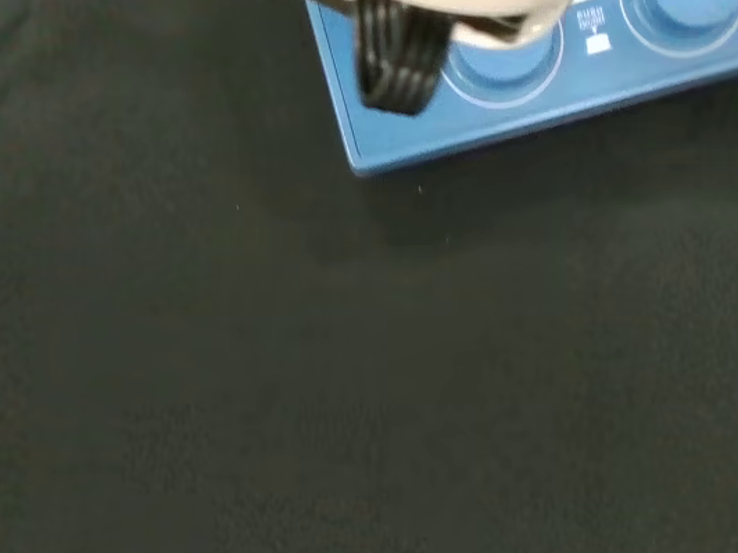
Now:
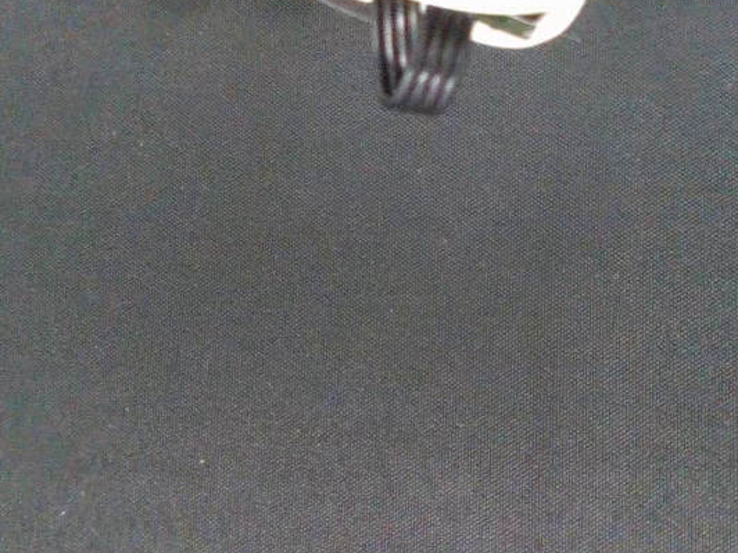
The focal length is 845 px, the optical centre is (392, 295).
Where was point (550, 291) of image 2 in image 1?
[588, 463]
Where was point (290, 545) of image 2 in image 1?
out of view
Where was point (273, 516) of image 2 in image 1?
out of view
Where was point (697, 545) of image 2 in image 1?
out of view
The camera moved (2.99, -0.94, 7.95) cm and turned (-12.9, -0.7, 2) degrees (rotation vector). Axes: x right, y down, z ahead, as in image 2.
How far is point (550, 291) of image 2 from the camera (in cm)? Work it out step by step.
Same point in image 1: (588, 463)
Lens distortion: small
Corrected for the turn = (588, 463) rotated by (12.9, 0.7, -2) degrees = (598, 264)
Parallax in x = 598 - 550 = 48 px
Pixels from centre = 598 - 392 = 206 px
Depth = (focal length × move right - pixels from centre × move ahead) / parallax = (845 × 2.99 - 206 × 7.95) / 48 = (2526.55 - 1637.7) / 48 = 888.85 / 48 = 18.5 cm
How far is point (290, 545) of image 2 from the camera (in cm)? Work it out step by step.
Same point in image 1: out of view, so can't triangulate
Estimated depth ≈ 19.3 cm
